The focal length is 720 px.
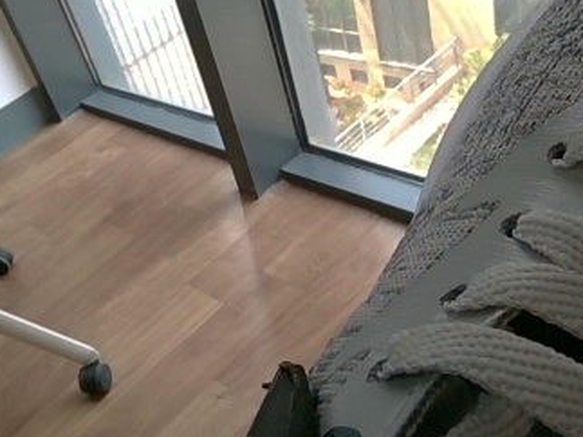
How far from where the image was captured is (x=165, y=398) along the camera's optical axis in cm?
108.2

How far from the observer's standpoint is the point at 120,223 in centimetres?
151.7

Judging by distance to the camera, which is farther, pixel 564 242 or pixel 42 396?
pixel 42 396

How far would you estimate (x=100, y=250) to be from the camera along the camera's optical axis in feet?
4.762

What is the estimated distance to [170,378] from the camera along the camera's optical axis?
1116mm

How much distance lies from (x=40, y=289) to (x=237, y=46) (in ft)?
1.997

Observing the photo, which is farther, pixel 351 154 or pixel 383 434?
pixel 351 154

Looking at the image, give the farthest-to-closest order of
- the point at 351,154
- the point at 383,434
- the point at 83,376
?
the point at 351,154, the point at 83,376, the point at 383,434

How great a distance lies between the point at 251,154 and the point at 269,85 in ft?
0.467

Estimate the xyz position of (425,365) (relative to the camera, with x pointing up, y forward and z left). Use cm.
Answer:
(-1.5, 7.6, -1.4)

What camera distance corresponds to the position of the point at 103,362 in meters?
1.131

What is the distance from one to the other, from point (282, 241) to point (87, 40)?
3.112ft

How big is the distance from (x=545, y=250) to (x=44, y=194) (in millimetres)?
1736

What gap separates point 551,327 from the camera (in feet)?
0.274

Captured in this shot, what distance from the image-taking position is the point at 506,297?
0.082 meters

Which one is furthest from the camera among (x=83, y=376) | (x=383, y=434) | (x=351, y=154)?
(x=351, y=154)

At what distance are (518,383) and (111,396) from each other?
3.648 ft

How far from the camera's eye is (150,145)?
5.819ft

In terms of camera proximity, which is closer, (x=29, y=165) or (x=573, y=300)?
(x=573, y=300)

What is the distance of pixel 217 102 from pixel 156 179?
0.308 metres

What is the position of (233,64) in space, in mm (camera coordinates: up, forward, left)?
(295, 1379, 112)

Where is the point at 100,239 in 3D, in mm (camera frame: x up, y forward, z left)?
(-43, 1483, 401)

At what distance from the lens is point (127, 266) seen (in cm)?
138.3
